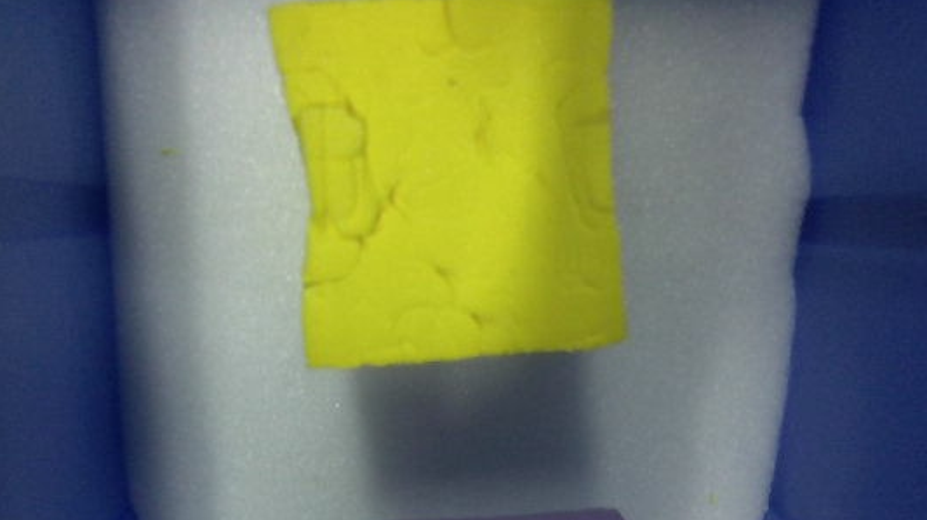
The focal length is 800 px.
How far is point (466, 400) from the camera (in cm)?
20.9
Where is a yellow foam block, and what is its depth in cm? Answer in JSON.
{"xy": [449, 113], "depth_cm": 13.9}
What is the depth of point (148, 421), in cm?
20.7
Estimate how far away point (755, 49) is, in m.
0.194
